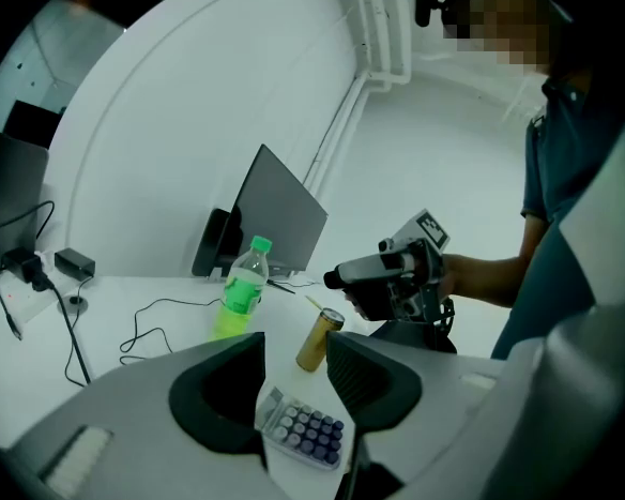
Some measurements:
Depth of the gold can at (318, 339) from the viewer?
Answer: 307 millimeters
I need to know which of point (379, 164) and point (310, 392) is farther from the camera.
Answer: point (379, 164)
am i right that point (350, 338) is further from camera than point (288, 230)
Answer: no
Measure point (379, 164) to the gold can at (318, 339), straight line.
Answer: 1392 millimeters
